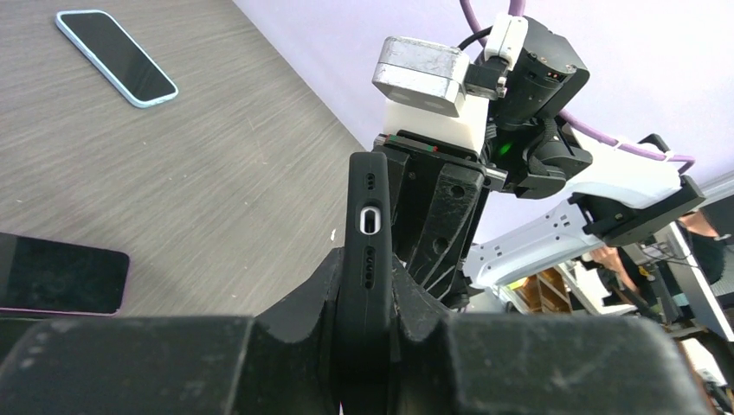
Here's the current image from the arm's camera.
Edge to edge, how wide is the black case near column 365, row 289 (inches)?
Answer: 0.5
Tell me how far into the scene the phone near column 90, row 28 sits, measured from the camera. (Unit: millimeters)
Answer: 507
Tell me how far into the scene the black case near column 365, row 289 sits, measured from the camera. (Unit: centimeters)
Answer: 9.0
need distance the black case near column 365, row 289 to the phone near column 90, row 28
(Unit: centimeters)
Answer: 62.4
